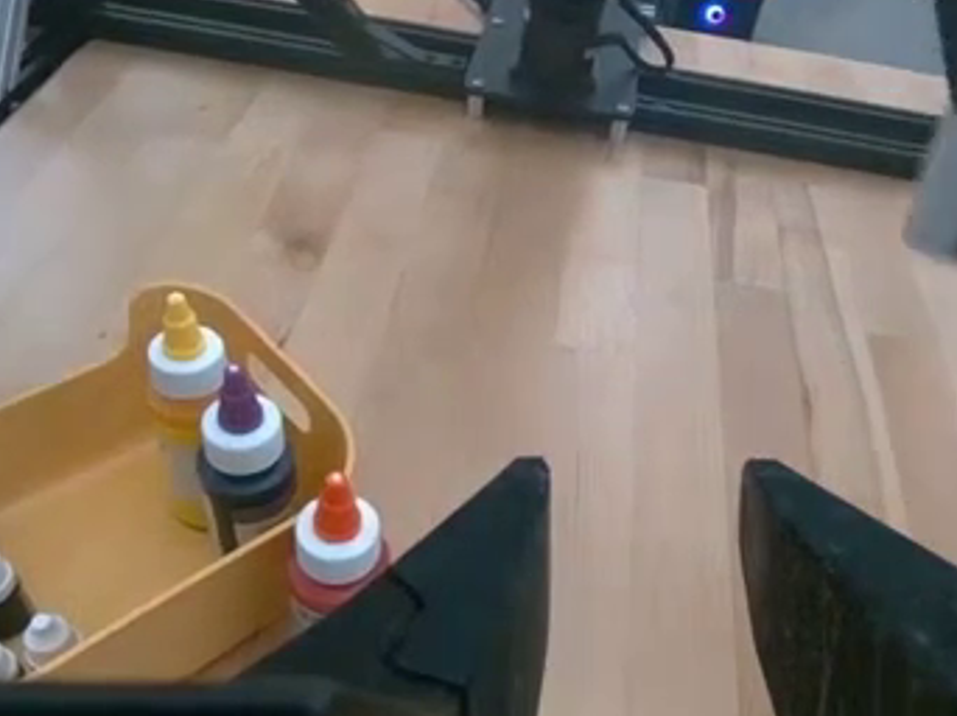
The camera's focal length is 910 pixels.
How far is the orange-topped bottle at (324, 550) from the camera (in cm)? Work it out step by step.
Real size ≈ 3.6 cm
Endpoints: (290, 580), (373, 509)
Size in the image = √((373 - 290)² + (580 - 509)²) = 109 px
Distance = focal length × real size / size in the image = 910 × 3.6 / 109 = 30.1 cm
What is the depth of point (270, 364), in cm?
35.6
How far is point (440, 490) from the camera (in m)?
0.427
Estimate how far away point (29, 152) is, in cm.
56.9
